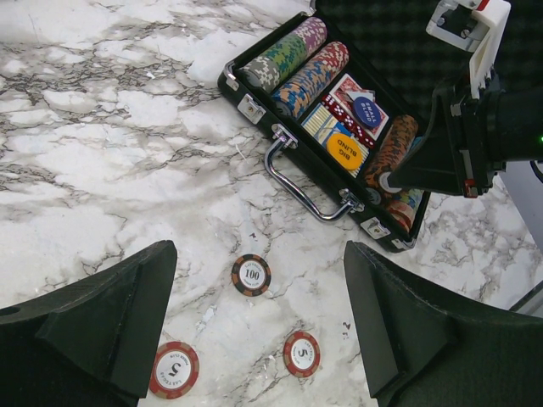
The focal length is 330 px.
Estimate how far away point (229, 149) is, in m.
0.355
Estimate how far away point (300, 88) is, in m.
0.376
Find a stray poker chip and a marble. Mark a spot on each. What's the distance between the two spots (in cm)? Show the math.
Stray poker chip: at (251, 275), depth ≈ 31.2 cm
Marble: at (127, 154), depth ≈ 29.7 cm
Offset across the image ≈ 15.6 cm
Depth offset = 31.2 − 29.7 = 1.5 cm
Total distance = √(offset across the image² + depth offset²) = √(15.6² + 1.5²) = 15.7 cm
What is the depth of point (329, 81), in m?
0.426
